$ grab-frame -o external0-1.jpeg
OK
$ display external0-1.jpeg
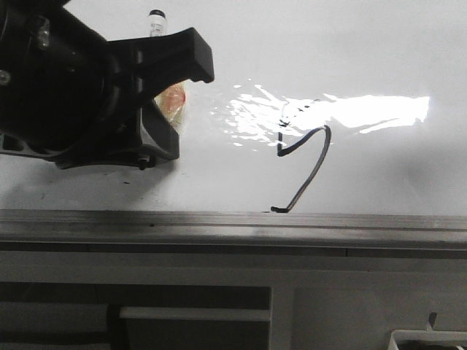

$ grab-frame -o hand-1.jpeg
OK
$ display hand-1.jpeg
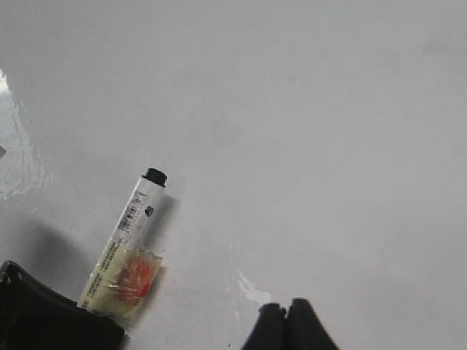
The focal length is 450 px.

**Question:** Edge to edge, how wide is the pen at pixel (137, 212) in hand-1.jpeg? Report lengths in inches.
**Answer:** 0.7 inches

